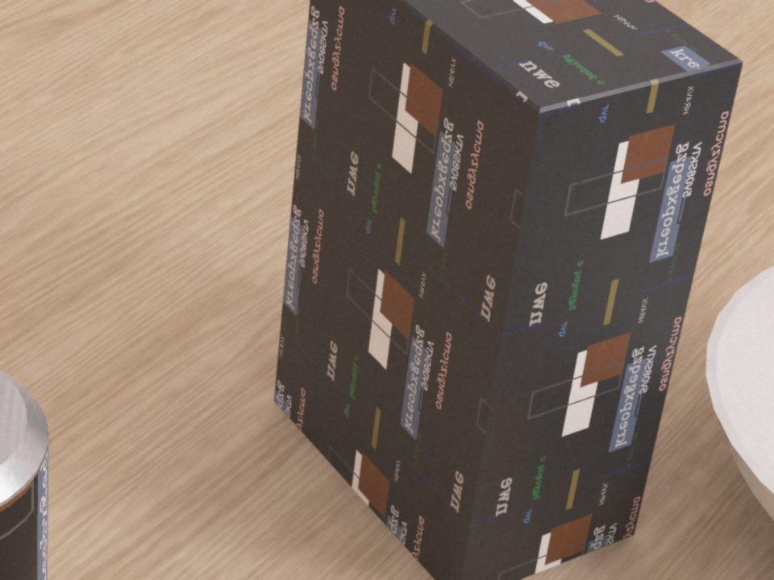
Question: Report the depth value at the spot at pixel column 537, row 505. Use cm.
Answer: 54.4 centimeters

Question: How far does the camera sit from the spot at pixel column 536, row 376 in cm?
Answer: 51.3 centimeters

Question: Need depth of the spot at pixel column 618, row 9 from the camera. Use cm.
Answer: 50.6 centimeters

